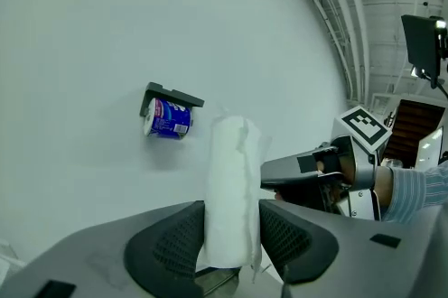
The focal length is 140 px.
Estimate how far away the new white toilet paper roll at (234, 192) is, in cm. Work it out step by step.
Real size ≈ 3.8 cm
Edge pixels: (205, 190), (258, 194)
Size in pixels = √((258 − 205)² + (194 − 190)²) = 53 px
Depth = focal length × real size ÷ size in pixels = 140 × 3.8 ÷ 53 = 10.0 cm
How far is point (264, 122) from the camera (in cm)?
75.0
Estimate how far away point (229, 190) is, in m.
0.091
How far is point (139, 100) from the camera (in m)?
0.373
